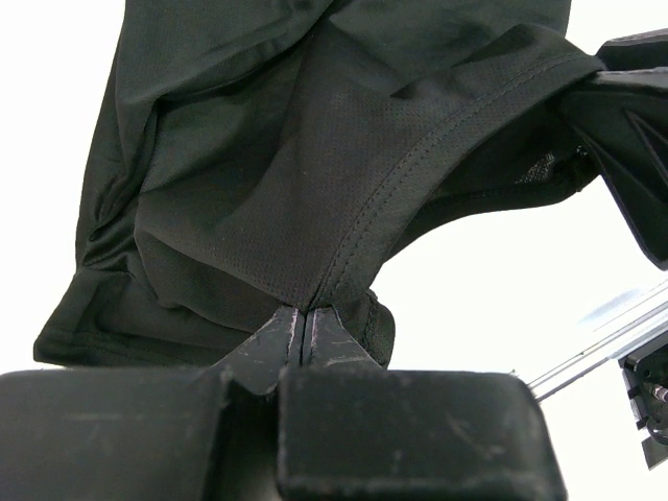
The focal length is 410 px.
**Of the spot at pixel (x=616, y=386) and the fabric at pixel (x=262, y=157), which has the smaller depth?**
the fabric at pixel (x=262, y=157)

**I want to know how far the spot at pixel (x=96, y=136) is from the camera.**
22.5 cm

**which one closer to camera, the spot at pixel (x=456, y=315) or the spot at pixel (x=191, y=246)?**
the spot at pixel (x=191, y=246)

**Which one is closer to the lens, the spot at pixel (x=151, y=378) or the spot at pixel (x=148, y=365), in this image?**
the spot at pixel (x=151, y=378)

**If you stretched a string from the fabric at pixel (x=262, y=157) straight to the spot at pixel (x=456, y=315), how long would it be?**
17.3 cm

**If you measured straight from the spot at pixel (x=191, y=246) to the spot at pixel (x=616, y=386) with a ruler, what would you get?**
34.5 cm

